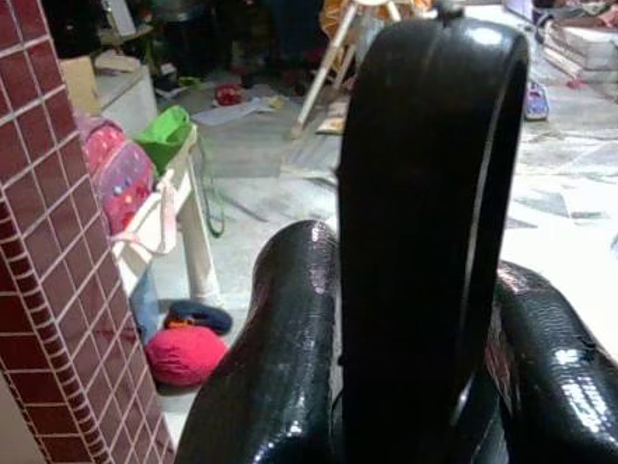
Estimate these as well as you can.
* **which farther the point at 53,90 or the point at 131,421:** point at 131,421
* **d(the point at 14,337, the point at 25,83) (meters):** 0.252
* **the point at 90,376 behind the point at 25,83 (depth) (meters):** 0.099
* **distance from camera to the point at 35,338 (meters):** 0.598
* **depth of the point at 31,363 (meters):** 0.618
* **the point at 14,337 camera depth (meters):** 0.600
